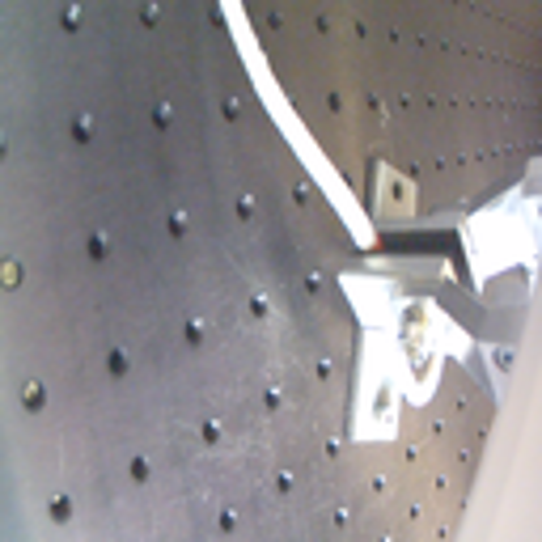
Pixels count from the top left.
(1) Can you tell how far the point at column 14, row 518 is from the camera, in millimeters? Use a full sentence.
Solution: The point at column 14, row 518 sits 96 mm from the camera.
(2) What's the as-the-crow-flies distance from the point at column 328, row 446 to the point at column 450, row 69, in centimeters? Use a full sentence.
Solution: The vector from the point at column 328, row 446 to the point at column 450, row 69 has a length of 16.2 cm.
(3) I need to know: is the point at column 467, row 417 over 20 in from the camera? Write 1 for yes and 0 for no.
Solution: 0
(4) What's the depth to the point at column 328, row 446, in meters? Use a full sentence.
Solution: The z-distance from the camera to the point at column 328, row 446 is 0.160 m.
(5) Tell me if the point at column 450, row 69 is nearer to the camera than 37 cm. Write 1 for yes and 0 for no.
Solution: 1
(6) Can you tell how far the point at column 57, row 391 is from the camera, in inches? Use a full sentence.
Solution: In this image, the depth of the point at column 57, row 391 is roughly 4.1 in.
